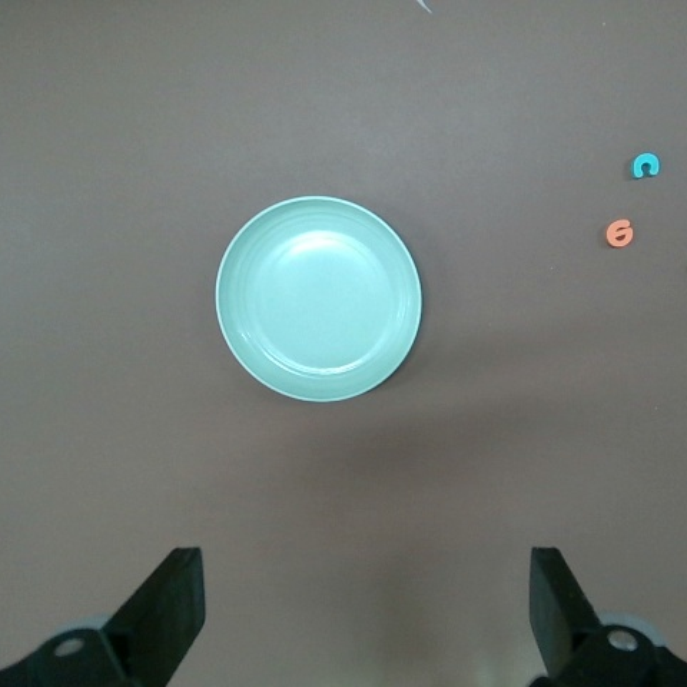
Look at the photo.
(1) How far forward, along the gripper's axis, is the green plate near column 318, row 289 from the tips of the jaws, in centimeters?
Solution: 39 cm
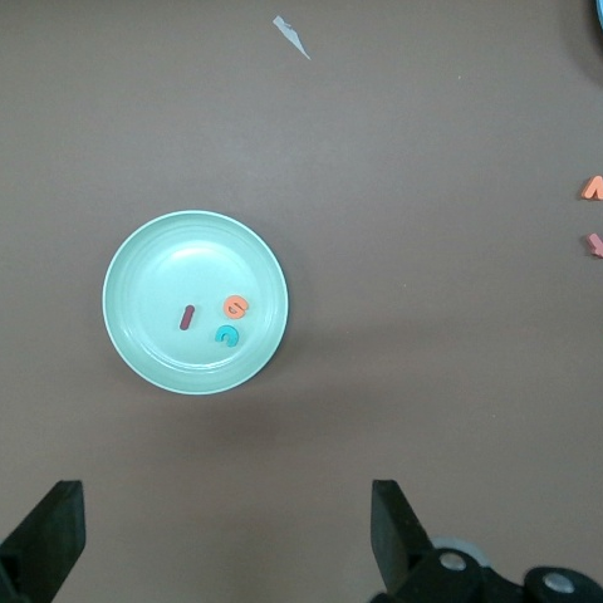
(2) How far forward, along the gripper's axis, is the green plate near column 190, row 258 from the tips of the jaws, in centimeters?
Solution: 37 cm
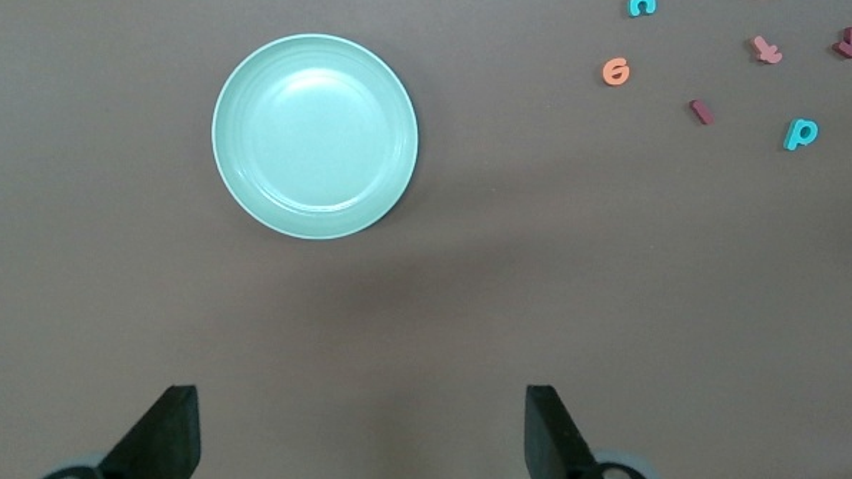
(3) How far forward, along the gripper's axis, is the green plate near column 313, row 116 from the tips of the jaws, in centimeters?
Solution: 39 cm
